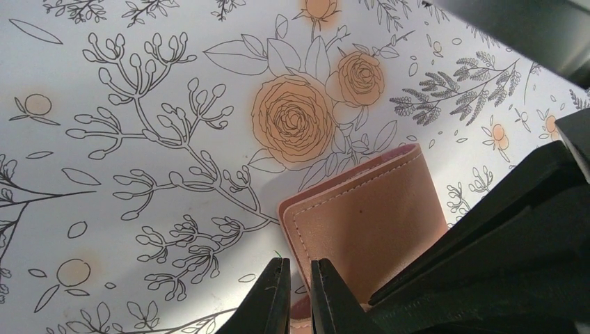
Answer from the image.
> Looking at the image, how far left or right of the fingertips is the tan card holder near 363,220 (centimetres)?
right 2.4 centimetres
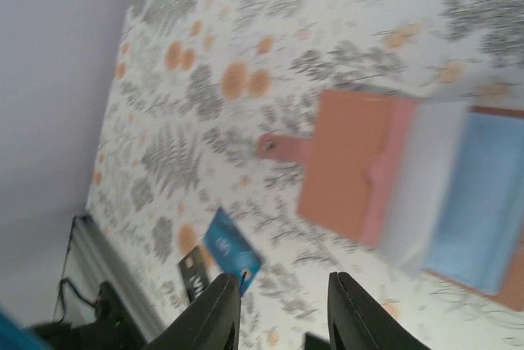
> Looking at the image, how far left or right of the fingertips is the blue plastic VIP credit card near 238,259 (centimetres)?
left 5.0 centimetres
